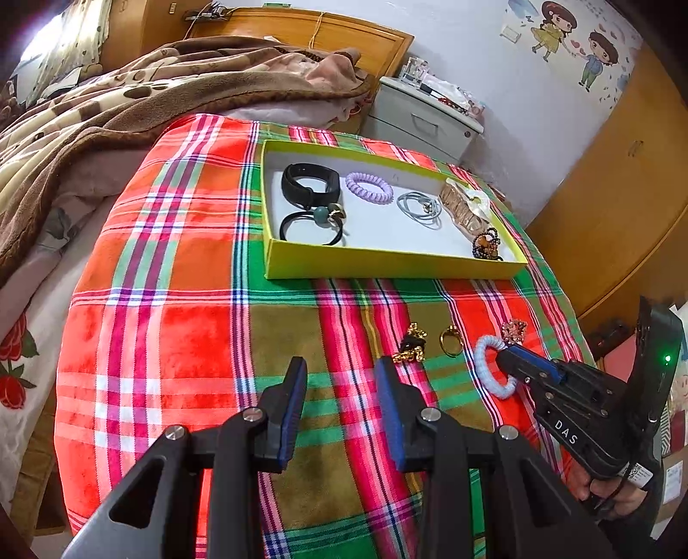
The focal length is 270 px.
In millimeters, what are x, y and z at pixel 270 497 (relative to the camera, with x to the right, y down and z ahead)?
(-34, 96, 96)

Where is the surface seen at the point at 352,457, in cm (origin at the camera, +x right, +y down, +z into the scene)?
(0.7, 8.6, 12.1)

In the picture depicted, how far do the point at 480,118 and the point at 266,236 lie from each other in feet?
4.599

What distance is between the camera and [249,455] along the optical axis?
0.061 metres

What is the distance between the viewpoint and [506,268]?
23.8 cm

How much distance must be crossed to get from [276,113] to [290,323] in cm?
51.4

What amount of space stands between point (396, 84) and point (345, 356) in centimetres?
94.5

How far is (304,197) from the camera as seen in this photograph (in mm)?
208

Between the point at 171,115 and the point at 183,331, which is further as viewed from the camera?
the point at 171,115

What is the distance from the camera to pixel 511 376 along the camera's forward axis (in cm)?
18.2

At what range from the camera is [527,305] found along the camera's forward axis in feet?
0.843

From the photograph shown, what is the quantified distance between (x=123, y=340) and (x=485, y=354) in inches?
10.08

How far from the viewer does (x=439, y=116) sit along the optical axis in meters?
0.718

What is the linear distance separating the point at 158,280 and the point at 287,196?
128 millimetres

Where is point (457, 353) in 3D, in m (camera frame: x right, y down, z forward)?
(0.088, 0.043, 0.182)

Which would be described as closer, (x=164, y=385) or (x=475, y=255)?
(x=164, y=385)

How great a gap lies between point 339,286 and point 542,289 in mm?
309

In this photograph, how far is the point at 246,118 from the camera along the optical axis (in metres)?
0.403

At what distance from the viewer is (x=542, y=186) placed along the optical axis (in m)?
1.046

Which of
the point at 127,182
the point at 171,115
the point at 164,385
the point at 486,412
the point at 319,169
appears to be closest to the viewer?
the point at 164,385

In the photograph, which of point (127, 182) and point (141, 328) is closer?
point (141, 328)

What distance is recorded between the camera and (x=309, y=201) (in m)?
0.209

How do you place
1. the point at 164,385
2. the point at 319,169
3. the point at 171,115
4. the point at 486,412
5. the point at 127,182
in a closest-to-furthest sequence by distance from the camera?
the point at 164,385
the point at 486,412
the point at 319,169
the point at 127,182
the point at 171,115
